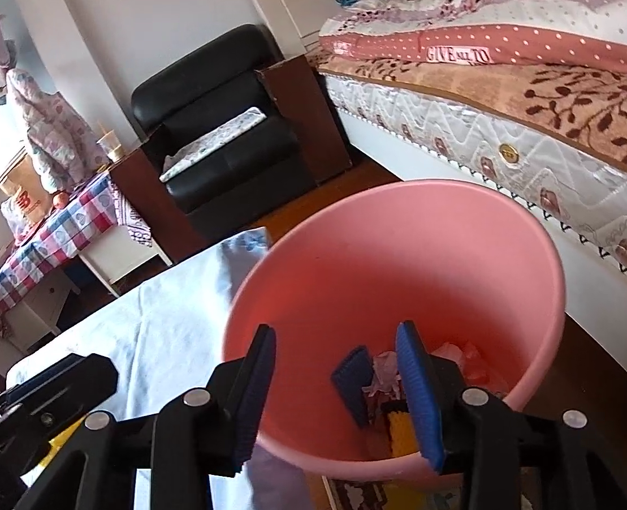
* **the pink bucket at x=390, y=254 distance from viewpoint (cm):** 31
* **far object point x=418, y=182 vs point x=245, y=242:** point x=245, y=242
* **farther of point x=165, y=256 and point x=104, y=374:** point x=165, y=256
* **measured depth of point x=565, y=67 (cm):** 35
